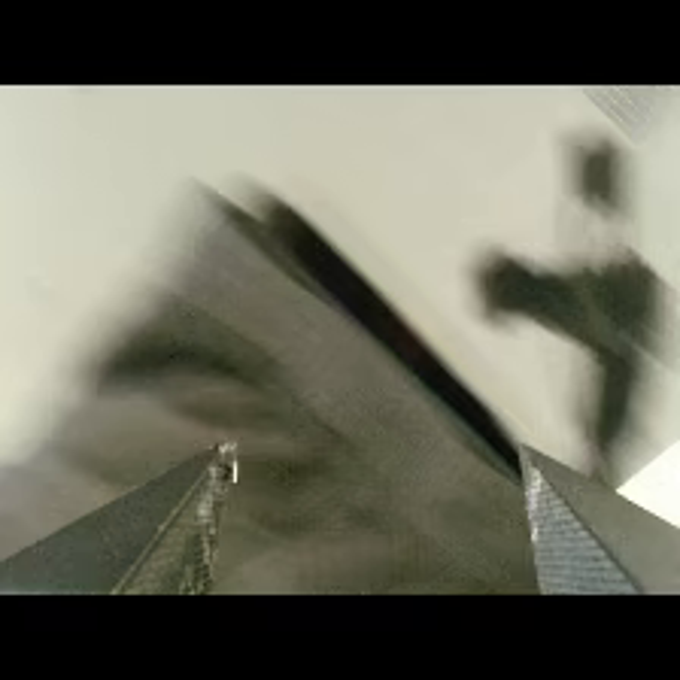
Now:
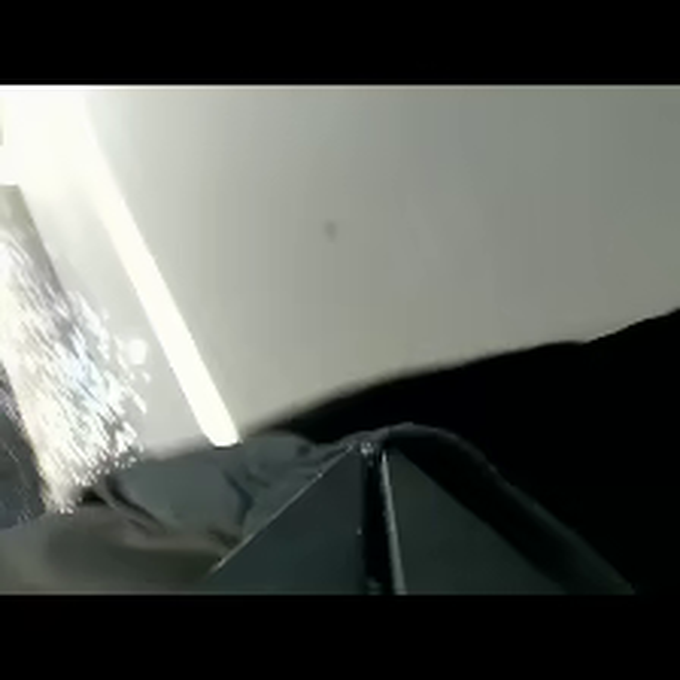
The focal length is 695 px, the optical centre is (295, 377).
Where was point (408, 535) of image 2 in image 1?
on the gripper
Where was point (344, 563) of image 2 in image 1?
on the gripper
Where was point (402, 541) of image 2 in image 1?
on the gripper
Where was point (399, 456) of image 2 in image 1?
on the gripper
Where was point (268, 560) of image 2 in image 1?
on the gripper
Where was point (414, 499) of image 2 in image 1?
on the gripper
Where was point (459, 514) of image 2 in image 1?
on the gripper
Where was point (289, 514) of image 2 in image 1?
on the gripper
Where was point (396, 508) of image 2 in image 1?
on the gripper
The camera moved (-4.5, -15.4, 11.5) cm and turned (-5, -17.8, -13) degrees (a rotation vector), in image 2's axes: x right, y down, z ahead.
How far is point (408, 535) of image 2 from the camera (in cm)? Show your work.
Match in image 1: it moves with the camera, so can't triangulate
Estimated depth ≈ 12.0 cm
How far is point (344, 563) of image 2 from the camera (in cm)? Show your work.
Match in image 1: it moves with the camera, so can't triangulate
Estimated depth ≈ 10.9 cm
